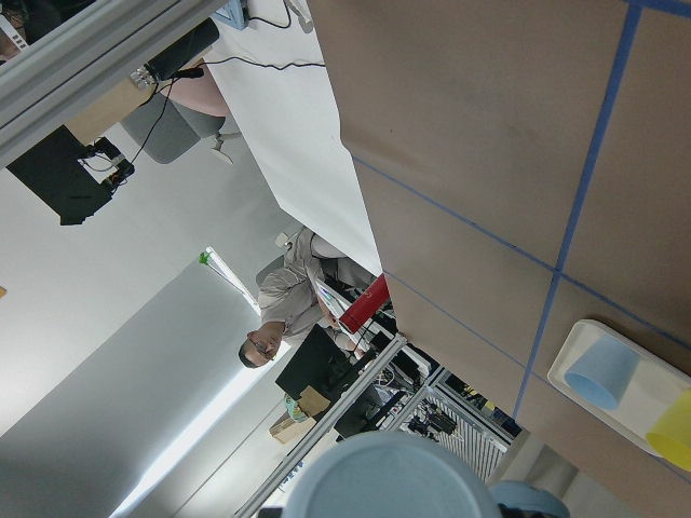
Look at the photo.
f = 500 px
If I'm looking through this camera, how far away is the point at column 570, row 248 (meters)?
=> 0.633 m.
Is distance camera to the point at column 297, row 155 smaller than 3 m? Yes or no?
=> Yes.
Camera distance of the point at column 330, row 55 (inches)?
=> 27.5 in.
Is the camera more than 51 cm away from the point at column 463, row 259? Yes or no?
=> Yes.
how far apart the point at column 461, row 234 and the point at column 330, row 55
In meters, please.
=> 0.341 m.
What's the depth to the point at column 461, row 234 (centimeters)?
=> 81.0 cm.
